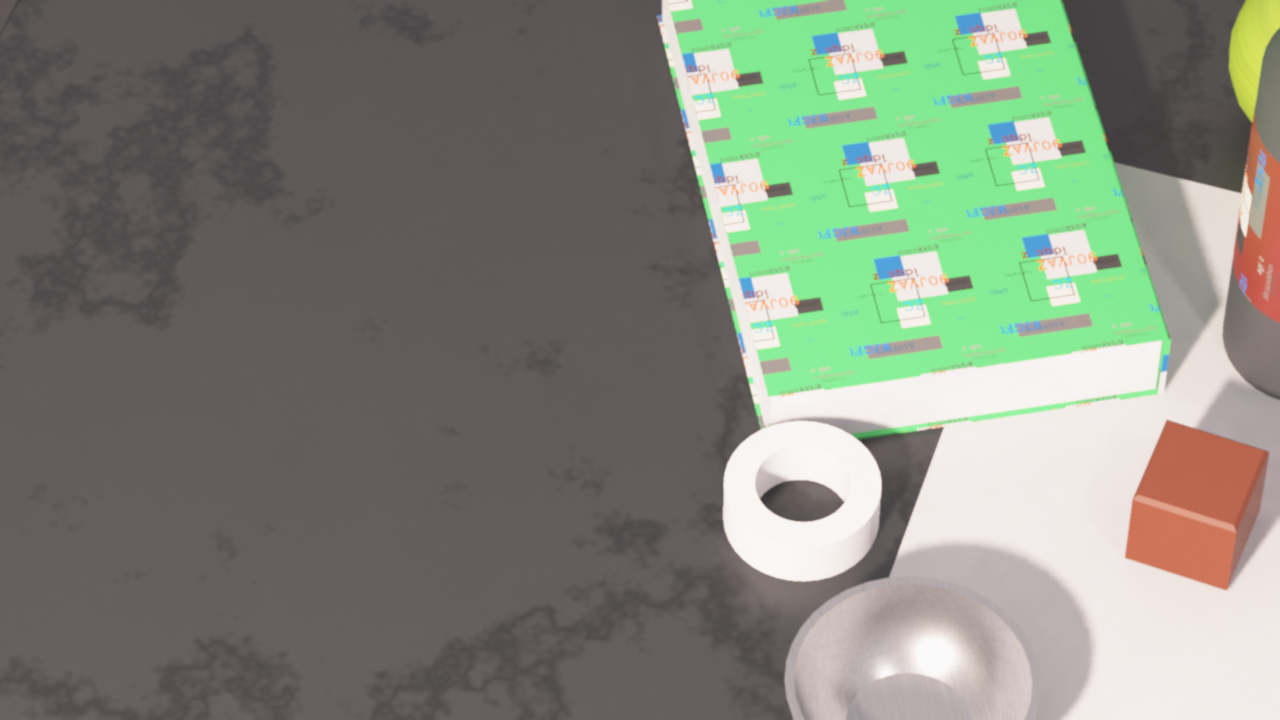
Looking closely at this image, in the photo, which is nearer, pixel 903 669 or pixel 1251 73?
pixel 903 669

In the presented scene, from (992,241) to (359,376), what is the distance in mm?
222

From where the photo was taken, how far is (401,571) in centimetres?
161.8

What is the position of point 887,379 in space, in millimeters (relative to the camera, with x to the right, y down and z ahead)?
(83, 7, 1628)

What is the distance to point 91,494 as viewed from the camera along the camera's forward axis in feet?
5.373

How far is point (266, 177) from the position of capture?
5.656 feet

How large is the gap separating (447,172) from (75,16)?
157mm

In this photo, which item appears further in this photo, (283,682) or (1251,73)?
(1251,73)

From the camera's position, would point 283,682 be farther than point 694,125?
No

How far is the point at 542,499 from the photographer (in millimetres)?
1636

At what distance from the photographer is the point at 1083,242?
65.52 inches

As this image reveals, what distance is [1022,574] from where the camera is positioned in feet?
5.302

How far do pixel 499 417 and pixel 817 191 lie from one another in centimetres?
13.6

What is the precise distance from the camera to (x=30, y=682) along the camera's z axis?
1.591 m

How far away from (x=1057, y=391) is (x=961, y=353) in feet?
0.135

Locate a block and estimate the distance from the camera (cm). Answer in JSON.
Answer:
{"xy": [1196, 504], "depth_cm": 158.9}

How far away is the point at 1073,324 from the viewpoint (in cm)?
164.2

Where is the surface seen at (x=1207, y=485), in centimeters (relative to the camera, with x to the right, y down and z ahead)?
(18.6, 4.1, 159.4)
